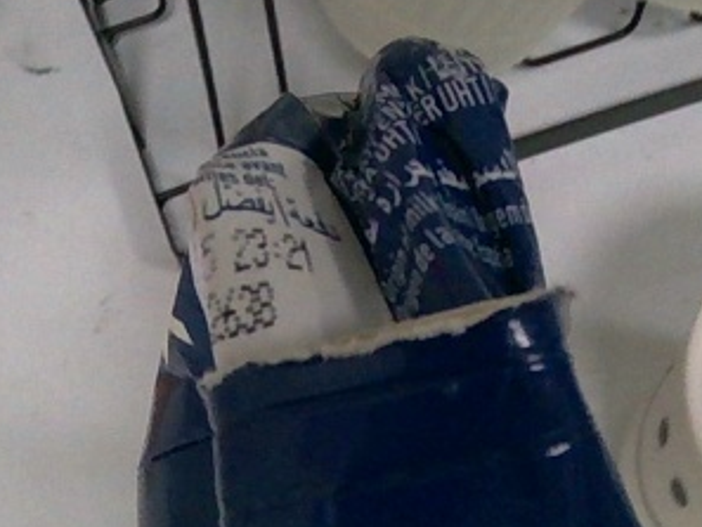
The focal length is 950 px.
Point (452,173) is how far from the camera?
The camera is 71 mm from point (452,173).
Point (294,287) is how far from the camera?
The camera is 65 mm from point (294,287).
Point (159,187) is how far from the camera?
The camera is 325 mm from point (159,187).
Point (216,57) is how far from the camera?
The camera is 350 mm from point (216,57).
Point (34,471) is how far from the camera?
The camera is 284 mm from point (34,471).
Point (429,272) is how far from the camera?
The camera is 66 mm from point (429,272).
